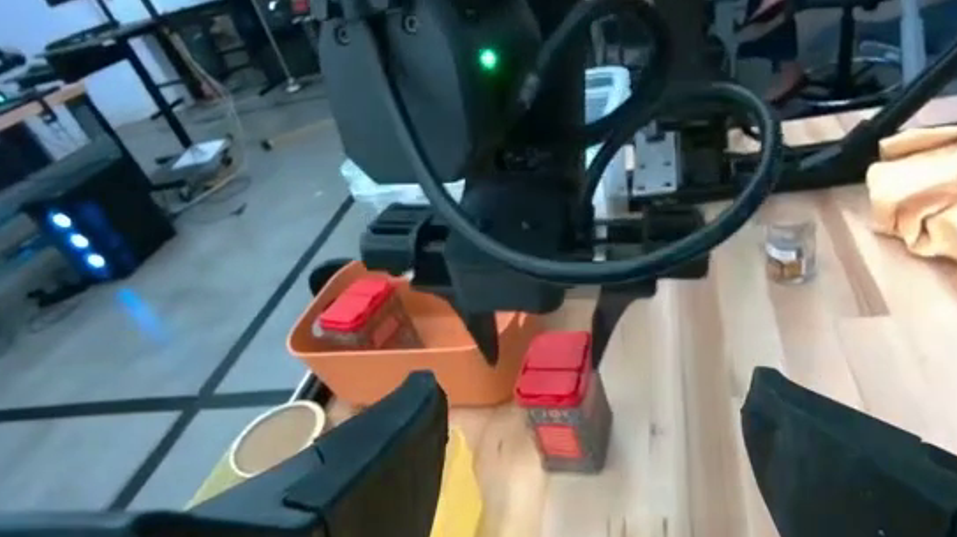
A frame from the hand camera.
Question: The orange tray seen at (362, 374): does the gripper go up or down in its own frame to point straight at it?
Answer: You'd move down.

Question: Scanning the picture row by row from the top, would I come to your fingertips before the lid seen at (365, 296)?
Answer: No.

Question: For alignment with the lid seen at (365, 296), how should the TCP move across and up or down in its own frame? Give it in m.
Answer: Go 0.17 m left and 0.11 m down.

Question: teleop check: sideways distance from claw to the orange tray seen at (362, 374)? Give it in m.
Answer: 0.16 m left, more or less.

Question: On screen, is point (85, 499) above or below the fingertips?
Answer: Point (85, 499) appears below the fingertips in the frame.

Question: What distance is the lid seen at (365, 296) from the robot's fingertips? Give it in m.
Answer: Approximately 0.44 m.

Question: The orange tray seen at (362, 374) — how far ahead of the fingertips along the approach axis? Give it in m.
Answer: 0.33 m.

